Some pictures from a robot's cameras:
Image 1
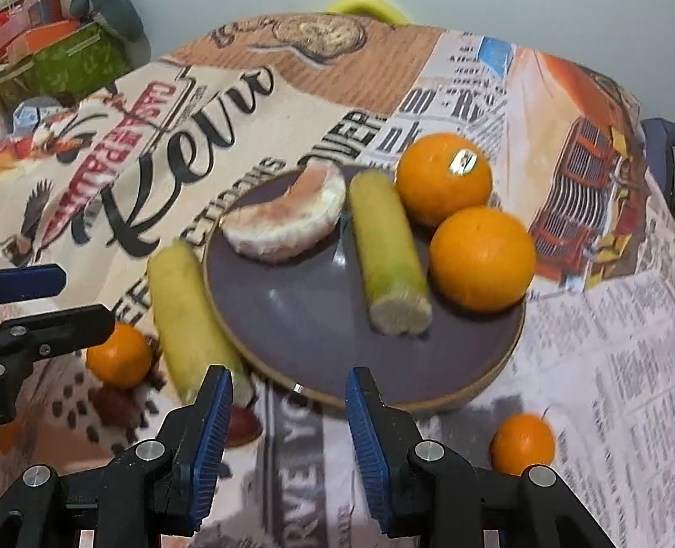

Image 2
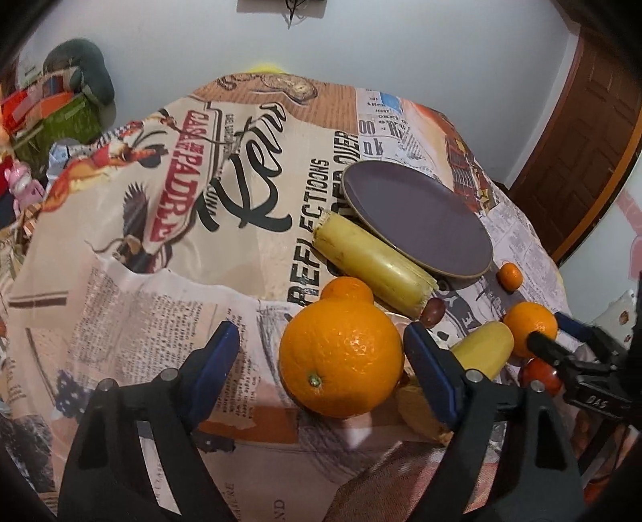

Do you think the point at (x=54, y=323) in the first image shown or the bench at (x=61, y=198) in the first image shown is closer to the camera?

point at (x=54, y=323) in the first image shown

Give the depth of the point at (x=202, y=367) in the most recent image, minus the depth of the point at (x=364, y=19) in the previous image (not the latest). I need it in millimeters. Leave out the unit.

-426

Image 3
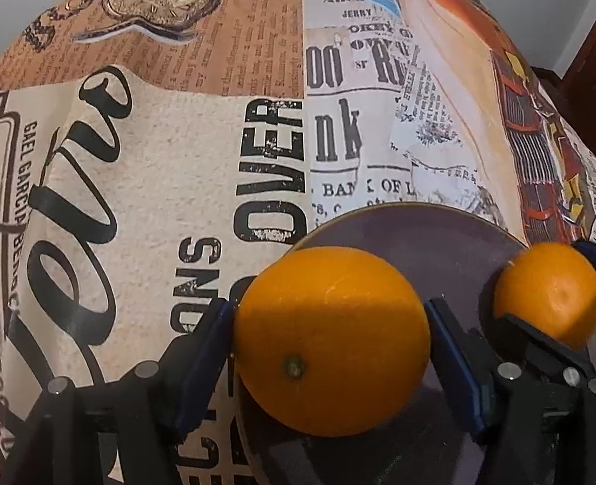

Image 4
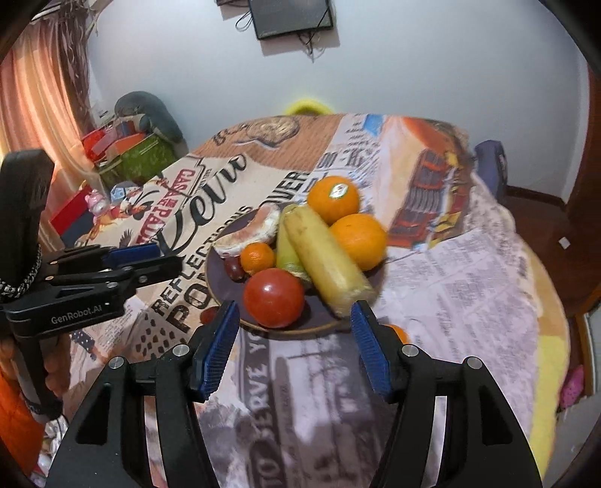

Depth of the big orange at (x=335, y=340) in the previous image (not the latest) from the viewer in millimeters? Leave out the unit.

94

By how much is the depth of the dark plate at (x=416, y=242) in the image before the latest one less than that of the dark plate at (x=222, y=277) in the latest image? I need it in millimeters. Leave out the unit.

63

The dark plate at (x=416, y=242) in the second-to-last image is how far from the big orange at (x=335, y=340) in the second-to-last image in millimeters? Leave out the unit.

99

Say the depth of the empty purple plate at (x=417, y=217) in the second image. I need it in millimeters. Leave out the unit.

271

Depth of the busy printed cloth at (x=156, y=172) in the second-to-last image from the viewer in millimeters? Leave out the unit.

191

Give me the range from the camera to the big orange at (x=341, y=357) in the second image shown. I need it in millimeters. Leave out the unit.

100

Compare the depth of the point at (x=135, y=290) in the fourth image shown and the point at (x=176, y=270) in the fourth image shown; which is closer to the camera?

point at (x=135, y=290) in the fourth image shown

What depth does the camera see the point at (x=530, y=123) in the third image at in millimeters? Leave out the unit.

247

